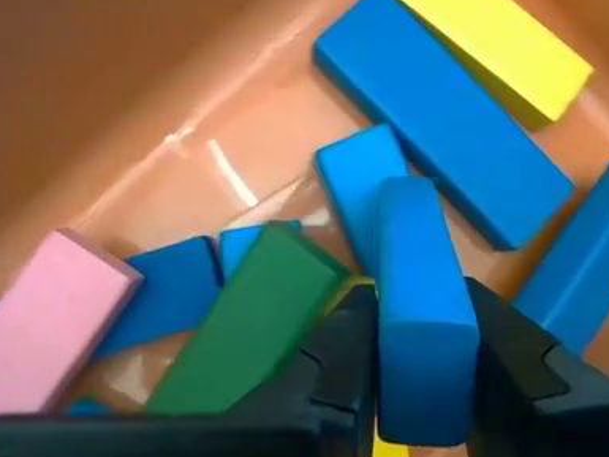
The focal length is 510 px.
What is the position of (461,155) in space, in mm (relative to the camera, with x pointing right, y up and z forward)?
(48, 22, 154)

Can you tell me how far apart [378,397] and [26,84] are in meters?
0.102

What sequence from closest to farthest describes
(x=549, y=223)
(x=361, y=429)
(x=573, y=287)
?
(x=361, y=429)
(x=573, y=287)
(x=549, y=223)

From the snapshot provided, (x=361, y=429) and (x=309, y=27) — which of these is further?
(x=309, y=27)

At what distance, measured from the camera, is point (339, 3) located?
0.167 m

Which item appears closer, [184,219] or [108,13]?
[108,13]

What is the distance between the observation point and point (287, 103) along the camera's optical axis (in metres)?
0.165

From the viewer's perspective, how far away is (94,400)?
0.155 metres

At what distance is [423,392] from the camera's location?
0.076 metres

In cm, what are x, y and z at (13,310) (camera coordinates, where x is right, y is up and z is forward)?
(-7.0, -2.0, 13.0)

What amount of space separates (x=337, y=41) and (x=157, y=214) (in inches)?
2.99

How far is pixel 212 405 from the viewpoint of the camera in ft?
0.438

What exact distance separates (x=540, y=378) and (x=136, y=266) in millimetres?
116

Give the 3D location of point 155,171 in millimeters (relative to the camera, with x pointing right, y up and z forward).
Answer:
(-45, 17, 161)

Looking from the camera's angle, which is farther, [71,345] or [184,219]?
[184,219]

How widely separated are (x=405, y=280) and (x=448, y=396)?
0.019m

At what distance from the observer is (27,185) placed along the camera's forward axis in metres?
0.146

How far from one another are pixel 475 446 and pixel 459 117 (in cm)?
10.3

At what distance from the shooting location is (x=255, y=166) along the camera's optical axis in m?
0.163

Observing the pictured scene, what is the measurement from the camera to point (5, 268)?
0.515ft

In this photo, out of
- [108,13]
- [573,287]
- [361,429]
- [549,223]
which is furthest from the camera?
[549,223]

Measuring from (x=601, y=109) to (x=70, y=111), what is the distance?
16.7 centimetres

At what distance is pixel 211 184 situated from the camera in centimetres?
16.2
